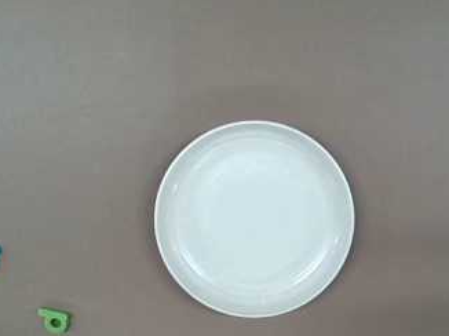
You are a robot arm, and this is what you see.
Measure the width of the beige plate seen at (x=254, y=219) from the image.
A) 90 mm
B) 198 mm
B
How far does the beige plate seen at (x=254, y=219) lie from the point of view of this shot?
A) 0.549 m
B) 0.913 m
A
